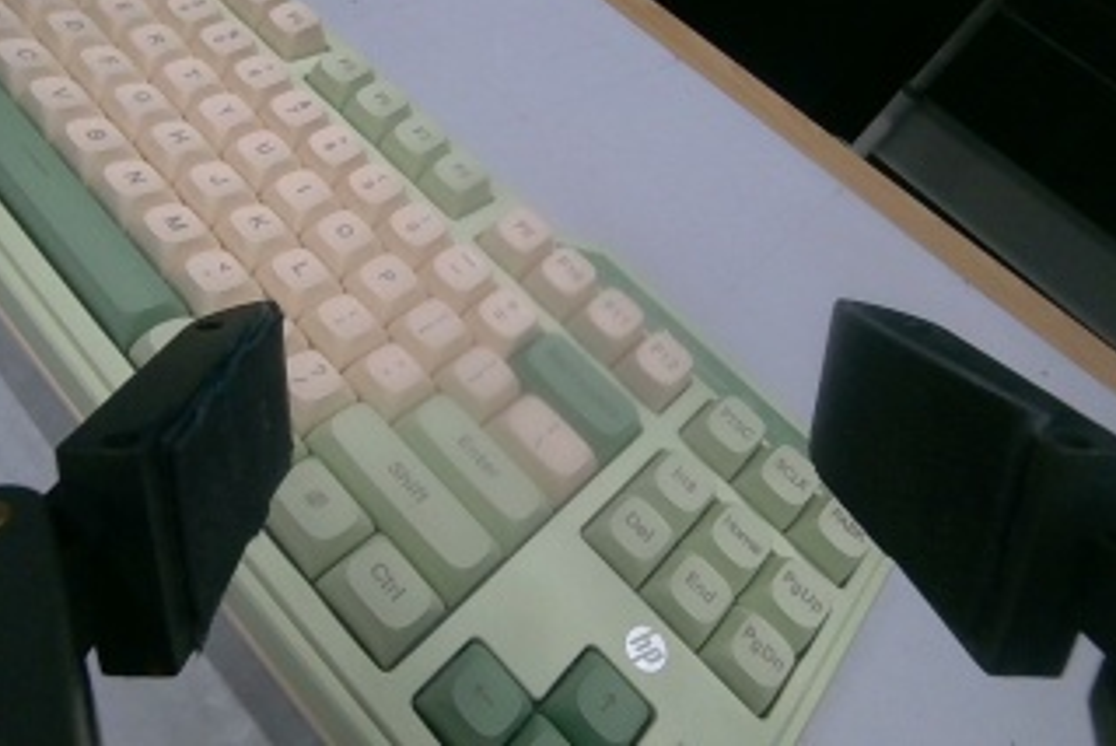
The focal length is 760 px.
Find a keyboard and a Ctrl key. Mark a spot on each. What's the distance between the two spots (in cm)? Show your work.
Keyboard: at (561, 562), depth ≈ 18.0 cm
Ctrl key: at (376, 593), depth ≈ 15.5 cm
Gap across the image ≈ 4.0 cm
Depth gap = 18.0 - 15.5 = 2.5 cm
Distance = √(gap across the image² + depth gap²) = √(4.0² + 2.5²) = 4.7 cm
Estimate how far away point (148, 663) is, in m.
0.07
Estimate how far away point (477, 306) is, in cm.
21.2
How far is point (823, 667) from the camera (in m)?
0.18
